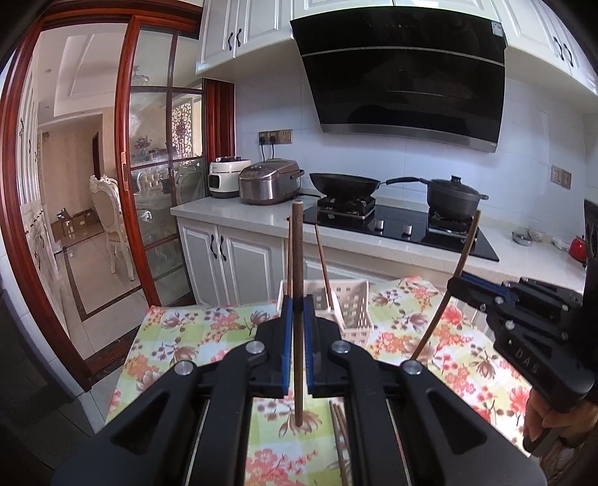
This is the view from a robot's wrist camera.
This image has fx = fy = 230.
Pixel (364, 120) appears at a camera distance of 0.959 metres.
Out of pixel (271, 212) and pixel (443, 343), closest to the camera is pixel (443, 343).
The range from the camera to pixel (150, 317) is 0.480 metres.
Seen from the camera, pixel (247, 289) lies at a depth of 1.098 metres.
